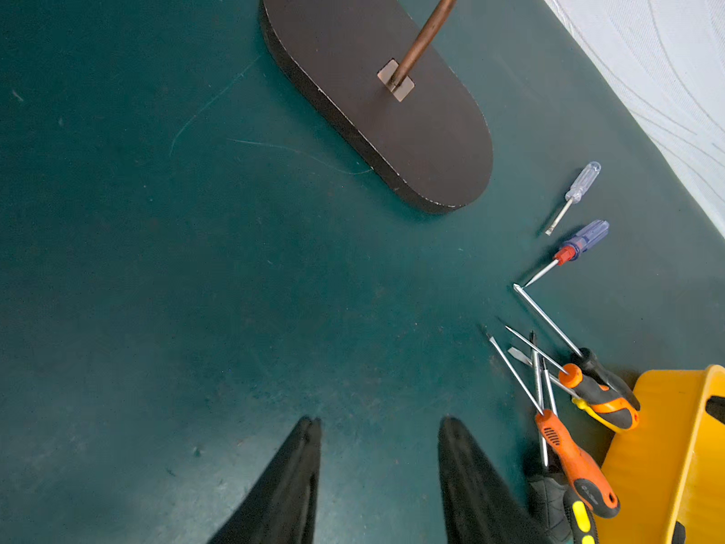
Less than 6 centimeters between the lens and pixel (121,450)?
no
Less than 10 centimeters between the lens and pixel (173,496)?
no
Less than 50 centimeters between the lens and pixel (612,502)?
yes
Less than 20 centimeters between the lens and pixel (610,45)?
no
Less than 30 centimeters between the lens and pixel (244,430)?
yes
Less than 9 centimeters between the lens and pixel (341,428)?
no
